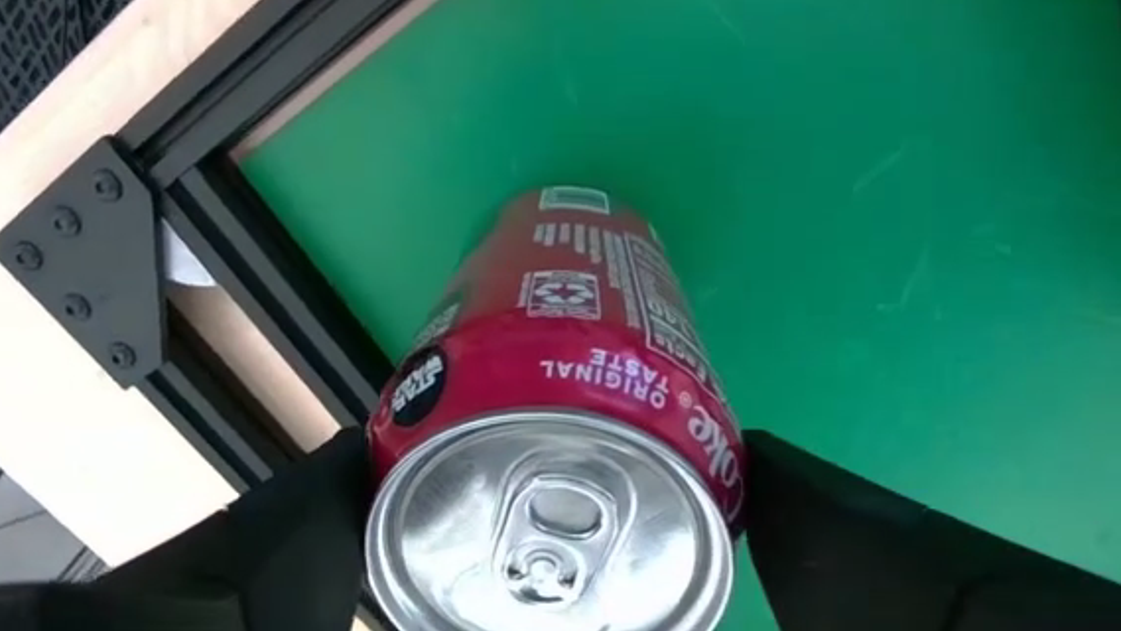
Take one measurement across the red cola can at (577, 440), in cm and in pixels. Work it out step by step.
True size ≈ 5.3 cm
Edge pixels: (371, 437), (739, 444)
Apparent size = √((739 - 371)² + (444 - 437)²) = 368 px
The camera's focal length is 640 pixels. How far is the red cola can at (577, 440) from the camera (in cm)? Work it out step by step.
Distance = focal length · true size / apparent size = 640 · 5.3 / 368 = 9.2 cm
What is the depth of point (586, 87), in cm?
16.3
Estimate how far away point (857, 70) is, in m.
0.15
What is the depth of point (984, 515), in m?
0.20
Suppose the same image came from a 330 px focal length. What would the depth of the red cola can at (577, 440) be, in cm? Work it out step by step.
Distance = focal length · true size / apparent size = 330 · 5.3 / 368 = 4.8 cm
